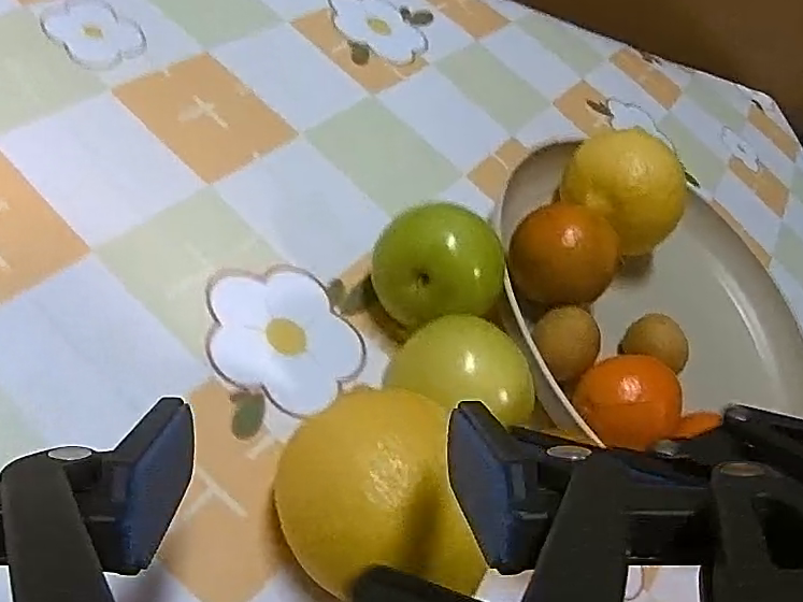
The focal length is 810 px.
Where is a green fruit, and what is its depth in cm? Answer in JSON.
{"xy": [440, 255], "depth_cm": 26.2}
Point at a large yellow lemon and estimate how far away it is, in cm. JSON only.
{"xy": [625, 173], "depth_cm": 32.5}
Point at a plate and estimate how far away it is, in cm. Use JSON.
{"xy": [702, 274], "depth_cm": 37.9}
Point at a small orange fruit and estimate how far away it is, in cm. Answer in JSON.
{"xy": [631, 396], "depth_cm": 26.6}
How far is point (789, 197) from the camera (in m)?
0.521
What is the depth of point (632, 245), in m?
0.333
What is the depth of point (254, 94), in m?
0.332
